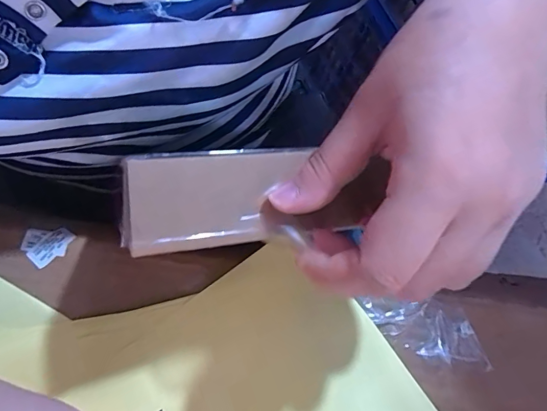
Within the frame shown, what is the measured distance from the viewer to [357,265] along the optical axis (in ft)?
0.503

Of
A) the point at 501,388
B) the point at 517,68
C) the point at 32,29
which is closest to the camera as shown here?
the point at 517,68

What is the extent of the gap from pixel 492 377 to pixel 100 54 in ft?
0.988

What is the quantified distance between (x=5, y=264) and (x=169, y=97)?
162 millimetres

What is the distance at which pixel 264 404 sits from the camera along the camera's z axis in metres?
0.253

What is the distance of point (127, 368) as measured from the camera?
251 millimetres

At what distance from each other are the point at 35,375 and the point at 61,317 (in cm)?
3.4

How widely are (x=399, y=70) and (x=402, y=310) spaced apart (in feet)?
0.580

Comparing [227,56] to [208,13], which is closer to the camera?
[208,13]

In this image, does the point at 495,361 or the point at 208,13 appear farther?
the point at 495,361

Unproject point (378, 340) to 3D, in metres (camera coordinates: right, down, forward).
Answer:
(0.064, 0.082, 0.270)

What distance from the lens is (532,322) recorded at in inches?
11.64

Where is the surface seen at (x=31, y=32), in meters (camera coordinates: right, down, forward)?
(-0.118, -0.084, 0.178)

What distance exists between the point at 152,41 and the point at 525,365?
29.8 cm

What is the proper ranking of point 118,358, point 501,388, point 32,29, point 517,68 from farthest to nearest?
point 501,388 > point 118,358 > point 32,29 > point 517,68

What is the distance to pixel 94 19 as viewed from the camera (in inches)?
7.00

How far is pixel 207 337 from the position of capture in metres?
0.258

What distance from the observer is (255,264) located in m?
0.267

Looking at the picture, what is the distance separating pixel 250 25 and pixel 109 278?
181 mm

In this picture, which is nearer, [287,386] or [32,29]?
[32,29]

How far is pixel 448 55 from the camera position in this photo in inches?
5.88

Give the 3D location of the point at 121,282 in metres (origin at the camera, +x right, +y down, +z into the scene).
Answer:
(-0.100, 0.049, 0.261)

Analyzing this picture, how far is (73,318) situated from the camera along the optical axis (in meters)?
0.252
